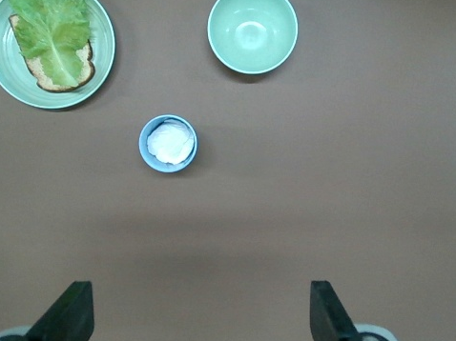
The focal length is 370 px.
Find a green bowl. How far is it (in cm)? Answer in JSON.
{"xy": [252, 27], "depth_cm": 59.4}
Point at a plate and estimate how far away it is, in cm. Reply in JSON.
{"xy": [6, 62], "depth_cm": 57.8}
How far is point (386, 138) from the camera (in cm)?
62.2
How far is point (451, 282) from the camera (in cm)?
63.8
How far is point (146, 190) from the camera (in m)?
0.612
